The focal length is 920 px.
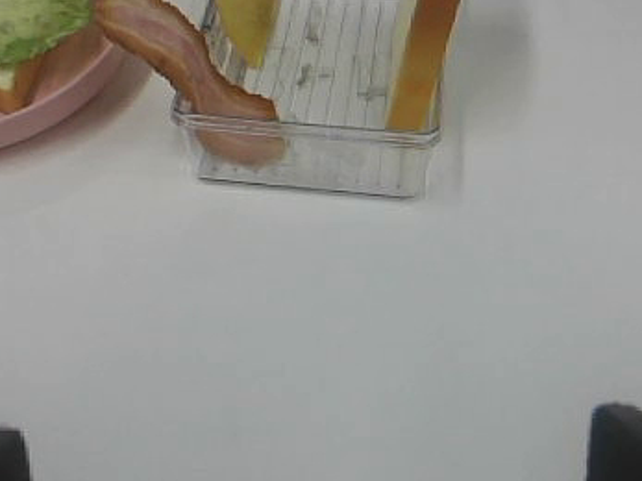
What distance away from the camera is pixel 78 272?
44.6 cm

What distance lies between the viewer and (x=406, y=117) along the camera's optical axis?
48.4cm

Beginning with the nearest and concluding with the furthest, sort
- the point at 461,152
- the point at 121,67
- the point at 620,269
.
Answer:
the point at 620,269 → the point at 461,152 → the point at 121,67

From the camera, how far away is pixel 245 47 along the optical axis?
1.750 ft

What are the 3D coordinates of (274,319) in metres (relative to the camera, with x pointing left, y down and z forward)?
(0.022, 0.037, 0.429)

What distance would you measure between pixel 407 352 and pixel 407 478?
0.06 m

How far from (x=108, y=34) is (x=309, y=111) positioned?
0.417 feet

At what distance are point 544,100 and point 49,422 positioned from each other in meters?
0.32

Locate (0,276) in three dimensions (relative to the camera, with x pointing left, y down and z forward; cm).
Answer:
(15.5, 1.7, 44.4)

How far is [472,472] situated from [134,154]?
0.25 metres

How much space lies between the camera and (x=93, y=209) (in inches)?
18.61

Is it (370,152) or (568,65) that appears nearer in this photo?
(370,152)

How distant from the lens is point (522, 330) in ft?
1.40

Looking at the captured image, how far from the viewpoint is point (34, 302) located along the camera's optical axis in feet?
1.43

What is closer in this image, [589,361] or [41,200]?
[589,361]

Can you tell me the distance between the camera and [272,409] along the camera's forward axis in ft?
1.31

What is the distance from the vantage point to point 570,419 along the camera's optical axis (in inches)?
15.62

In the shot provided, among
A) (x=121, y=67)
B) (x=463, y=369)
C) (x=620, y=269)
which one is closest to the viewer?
(x=463, y=369)

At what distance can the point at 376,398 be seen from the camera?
403mm

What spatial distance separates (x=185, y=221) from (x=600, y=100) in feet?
0.80

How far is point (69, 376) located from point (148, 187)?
0.386 feet

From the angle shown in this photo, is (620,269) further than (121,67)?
No

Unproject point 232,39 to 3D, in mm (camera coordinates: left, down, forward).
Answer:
(50, -114, 523)
